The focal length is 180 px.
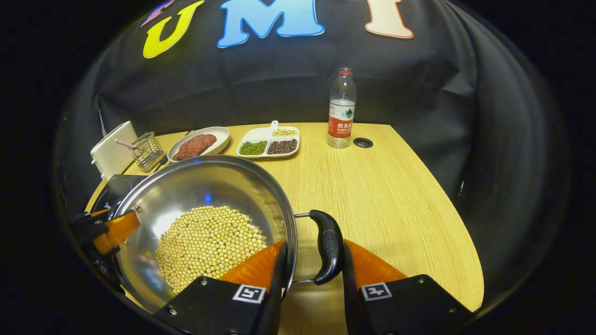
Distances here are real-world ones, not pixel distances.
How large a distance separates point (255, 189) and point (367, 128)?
470 mm

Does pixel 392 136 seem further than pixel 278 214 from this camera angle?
Yes

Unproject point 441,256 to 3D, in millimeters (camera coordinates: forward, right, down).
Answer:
(160, 219, 155)

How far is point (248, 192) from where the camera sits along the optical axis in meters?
0.217

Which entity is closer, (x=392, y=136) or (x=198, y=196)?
(x=198, y=196)

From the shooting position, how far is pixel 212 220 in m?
0.213

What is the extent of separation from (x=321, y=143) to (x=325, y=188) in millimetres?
183

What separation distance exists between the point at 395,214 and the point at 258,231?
0.221 m

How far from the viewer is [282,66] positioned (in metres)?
0.458

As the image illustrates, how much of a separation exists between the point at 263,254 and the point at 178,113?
757mm

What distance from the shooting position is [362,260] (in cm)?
9.5

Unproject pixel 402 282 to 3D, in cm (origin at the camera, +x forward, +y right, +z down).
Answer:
(5.6, 5.1, 6.6)

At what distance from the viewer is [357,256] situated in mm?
101

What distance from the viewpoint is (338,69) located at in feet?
1.465

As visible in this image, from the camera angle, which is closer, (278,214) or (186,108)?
(278,214)

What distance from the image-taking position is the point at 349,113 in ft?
1.226

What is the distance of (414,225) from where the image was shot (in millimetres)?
223
